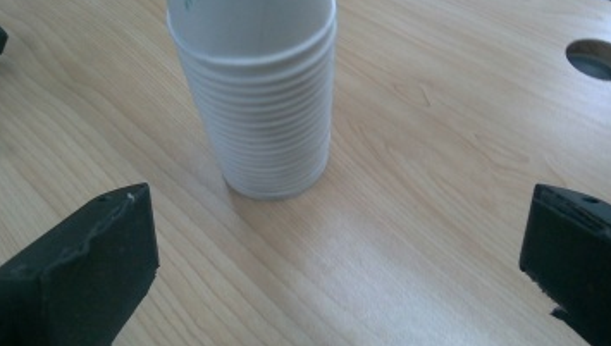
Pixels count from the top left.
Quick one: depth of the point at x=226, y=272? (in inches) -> approx. 8.1 inches
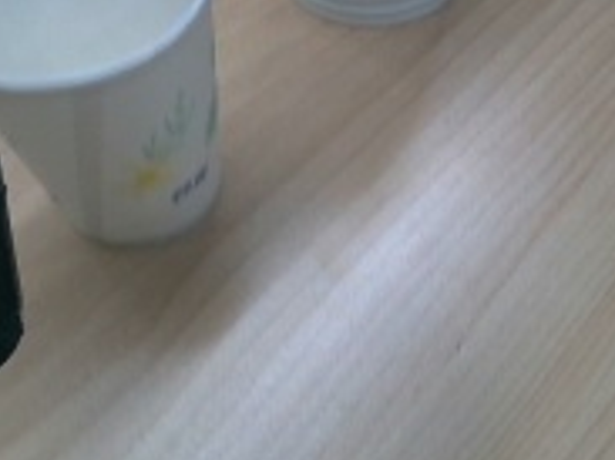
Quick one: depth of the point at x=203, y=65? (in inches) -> approx. 7.1 inches
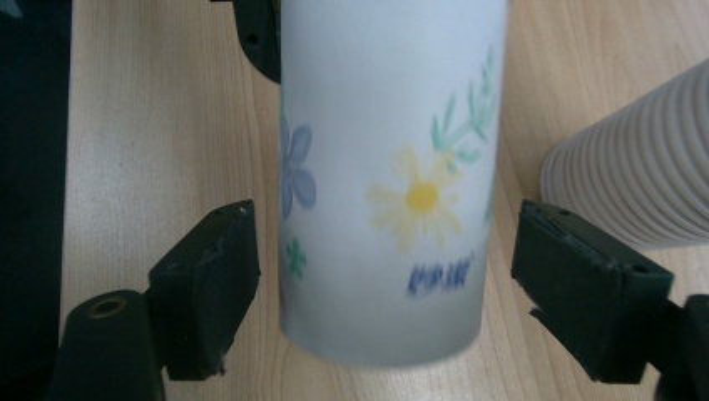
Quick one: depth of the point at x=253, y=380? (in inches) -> approx. 6.3 inches
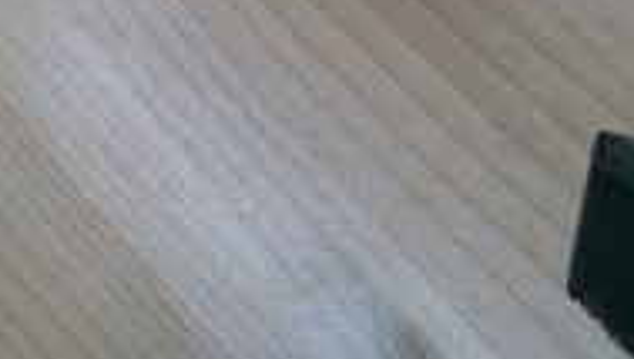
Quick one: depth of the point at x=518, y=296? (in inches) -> approx. 5.6 inches
